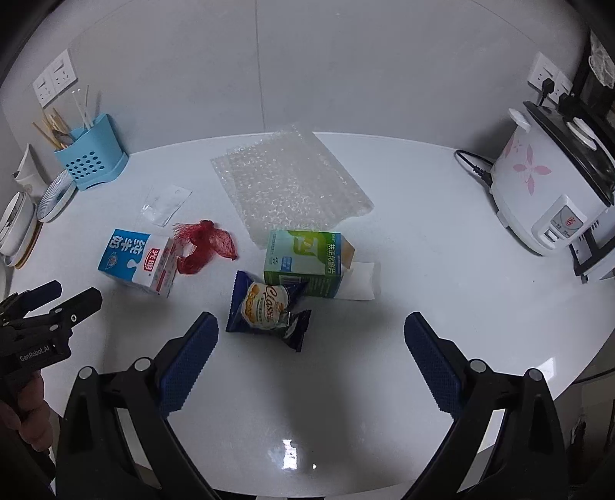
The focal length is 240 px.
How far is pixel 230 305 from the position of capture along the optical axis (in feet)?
0.805

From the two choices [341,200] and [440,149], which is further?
[440,149]

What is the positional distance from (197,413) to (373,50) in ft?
1.726

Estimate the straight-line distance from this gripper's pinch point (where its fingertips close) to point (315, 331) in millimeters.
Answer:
117

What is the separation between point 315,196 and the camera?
32.5 cm

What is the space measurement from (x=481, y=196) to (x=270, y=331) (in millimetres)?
423

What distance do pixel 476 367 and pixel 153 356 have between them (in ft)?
0.962

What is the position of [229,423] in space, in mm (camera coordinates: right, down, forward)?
(-85, 175, 182)

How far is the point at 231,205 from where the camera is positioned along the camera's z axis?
1.029 feet

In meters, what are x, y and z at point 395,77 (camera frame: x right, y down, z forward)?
(0.136, -0.285, 0.298)

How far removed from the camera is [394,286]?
26.4 cm

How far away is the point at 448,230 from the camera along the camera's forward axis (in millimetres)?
310

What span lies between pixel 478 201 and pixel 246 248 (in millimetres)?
396

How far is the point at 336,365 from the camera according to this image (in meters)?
0.219

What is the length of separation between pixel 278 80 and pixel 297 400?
1.434 feet

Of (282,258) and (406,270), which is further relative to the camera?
(406,270)

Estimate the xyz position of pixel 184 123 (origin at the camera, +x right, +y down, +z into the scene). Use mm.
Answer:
(-243, -240, 353)

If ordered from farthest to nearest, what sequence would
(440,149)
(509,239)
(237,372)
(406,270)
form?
(440,149), (509,239), (406,270), (237,372)

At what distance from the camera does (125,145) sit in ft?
1.180

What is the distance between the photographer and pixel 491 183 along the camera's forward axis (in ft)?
1.120

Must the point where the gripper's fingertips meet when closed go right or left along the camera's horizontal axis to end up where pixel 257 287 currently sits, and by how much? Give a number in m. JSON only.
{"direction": "left", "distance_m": 0.055}

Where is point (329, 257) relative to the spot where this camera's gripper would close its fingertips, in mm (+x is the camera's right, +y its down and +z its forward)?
(14, -30, 98)

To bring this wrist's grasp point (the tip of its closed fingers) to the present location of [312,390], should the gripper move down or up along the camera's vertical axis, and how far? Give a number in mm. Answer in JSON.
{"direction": "down", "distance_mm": 102}

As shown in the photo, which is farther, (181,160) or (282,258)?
(181,160)

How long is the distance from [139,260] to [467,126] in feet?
1.976

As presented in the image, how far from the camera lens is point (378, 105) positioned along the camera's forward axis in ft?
1.149

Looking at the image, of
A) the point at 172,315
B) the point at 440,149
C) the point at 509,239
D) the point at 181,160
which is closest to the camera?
the point at 172,315
